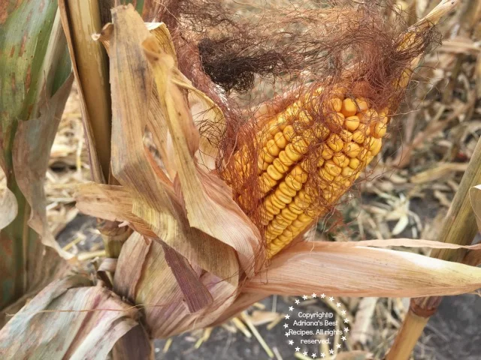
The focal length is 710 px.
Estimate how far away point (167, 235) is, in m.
0.404
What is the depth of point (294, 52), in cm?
41.8
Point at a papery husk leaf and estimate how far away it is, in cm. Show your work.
Pixel: (189, 175)
Opposite edges: (143, 42), (247, 274)
Apparent size = √((247 - 143)² + (274 - 42)²) = 254 px
True size ≈ 14.2 cm
Distance from the camera = focal length × true size / apparent size = 710 × 14.2 / 254 = 39.7 cm
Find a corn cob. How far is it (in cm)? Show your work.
Pixel: (329, 160)
Opposite edges: (261, 223), (364, 100)
Apparent size = √((364 - 261)² + (223 - 100)²) = 160 px
True size ≈ 9.4 cm
Distance from the camera = focal length × true size / apparent size = 710 × 9.4 / 160 = 41.7 cm
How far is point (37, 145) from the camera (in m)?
0.521
